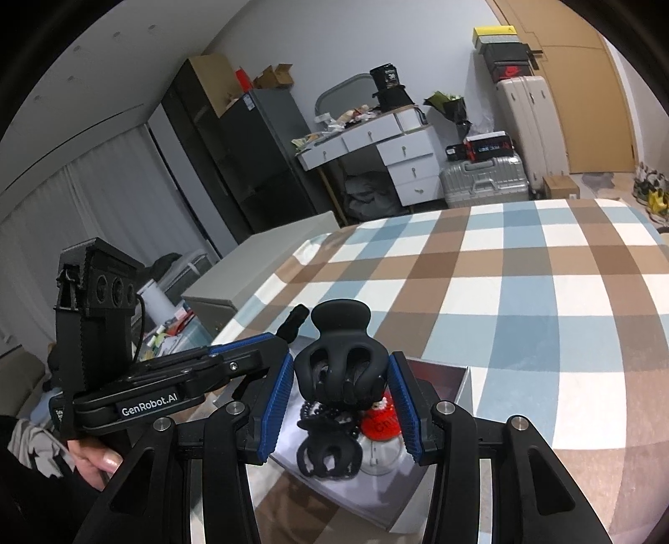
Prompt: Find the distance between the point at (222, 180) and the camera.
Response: About 2267 millimetres

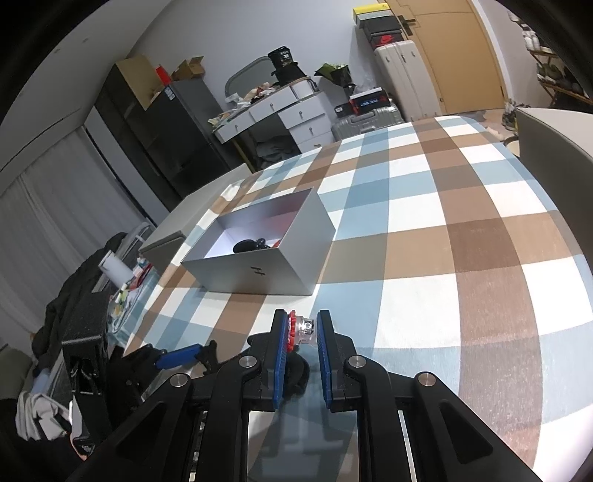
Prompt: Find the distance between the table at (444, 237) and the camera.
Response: About 184 millimetres

